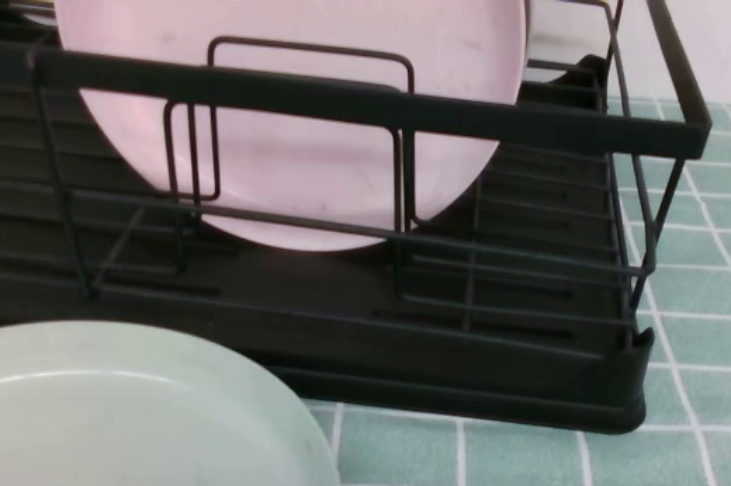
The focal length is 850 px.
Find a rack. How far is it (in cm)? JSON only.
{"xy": [492, 309], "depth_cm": 36.6}
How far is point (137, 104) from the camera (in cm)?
39.9
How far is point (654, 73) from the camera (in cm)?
61.7
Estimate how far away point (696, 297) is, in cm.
44.0
